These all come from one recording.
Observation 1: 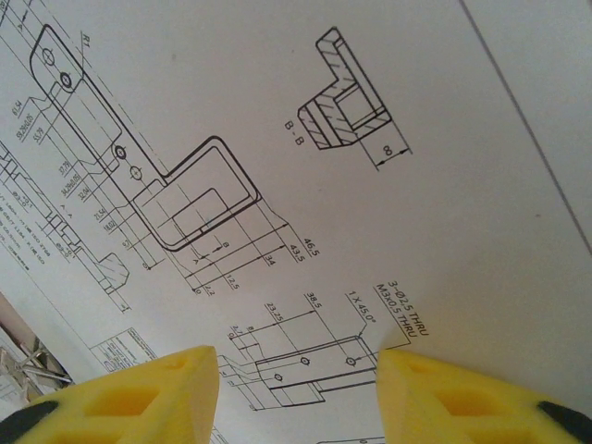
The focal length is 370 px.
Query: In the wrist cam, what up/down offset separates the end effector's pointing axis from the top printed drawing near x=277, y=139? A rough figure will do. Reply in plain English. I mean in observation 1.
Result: About 6 cm up.
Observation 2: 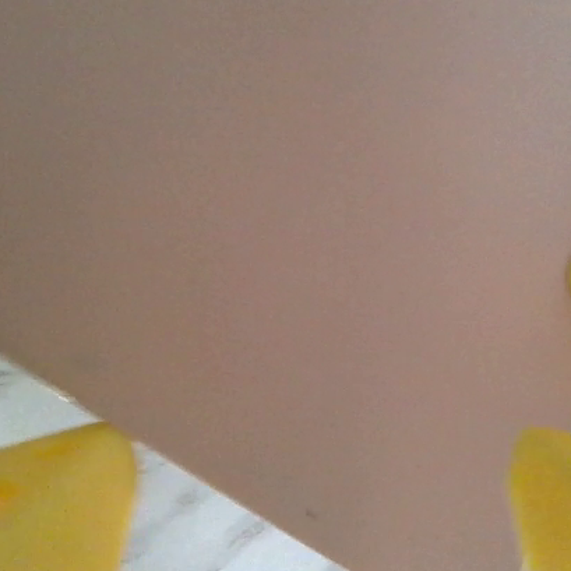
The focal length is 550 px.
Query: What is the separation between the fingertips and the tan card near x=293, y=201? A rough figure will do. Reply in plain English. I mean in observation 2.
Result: About 5 cm from the tan card near x=293, y=201.
